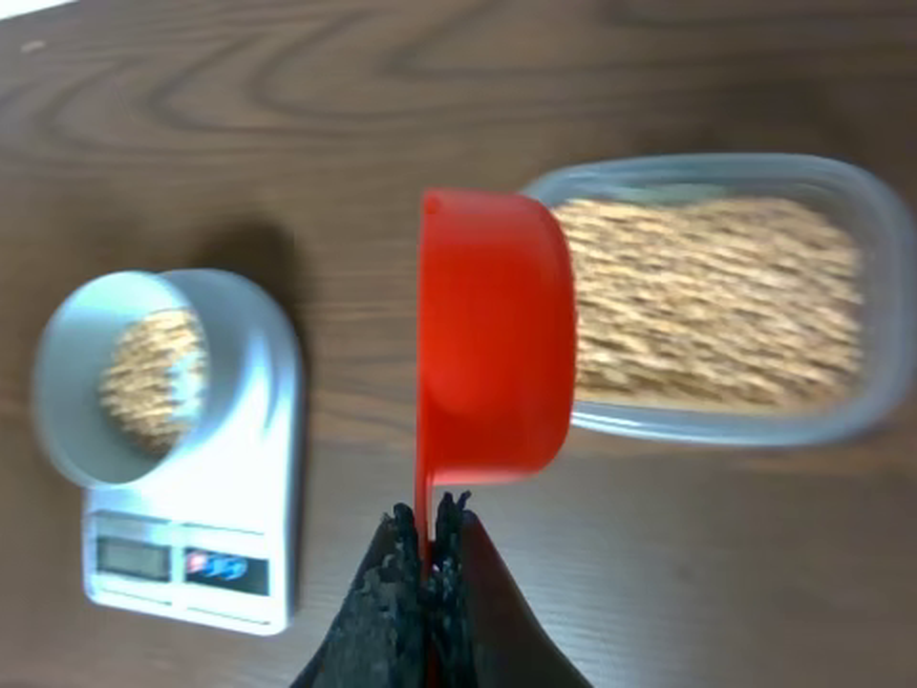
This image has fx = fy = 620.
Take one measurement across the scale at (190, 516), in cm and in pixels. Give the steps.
Physical size: about 13.9 cm
Opposite edges: (48, 451), (297, 451)
Size in the image = 297 - 48 = 249 px
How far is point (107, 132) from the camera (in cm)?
48.3
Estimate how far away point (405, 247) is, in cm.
38.5
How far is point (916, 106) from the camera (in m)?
0.301
